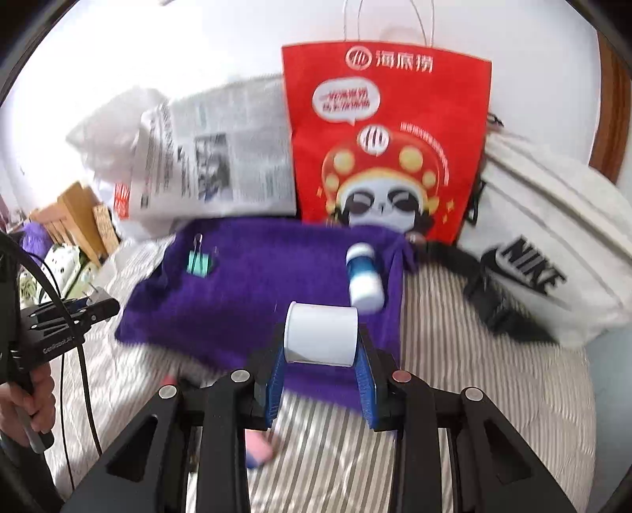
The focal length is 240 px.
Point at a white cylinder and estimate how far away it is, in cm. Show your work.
Pixel: (321, 334)
Edge pixels: (284, 331), (356, 337)
Span in pixels = √((356 − 284)² + (337 − 331)²) = 72 px
Physical span ≈ 3.1 cm
Distance = focal length × physical span / span in pixels = 240 × 3.1 / 72 = 10.3 cm
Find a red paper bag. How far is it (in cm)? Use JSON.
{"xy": [387, 122], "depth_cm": 22.5}
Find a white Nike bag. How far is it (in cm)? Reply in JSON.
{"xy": [525, 248], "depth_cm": 20.7}
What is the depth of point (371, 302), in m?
0.247
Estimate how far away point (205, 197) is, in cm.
33.0
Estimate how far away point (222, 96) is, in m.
0.240
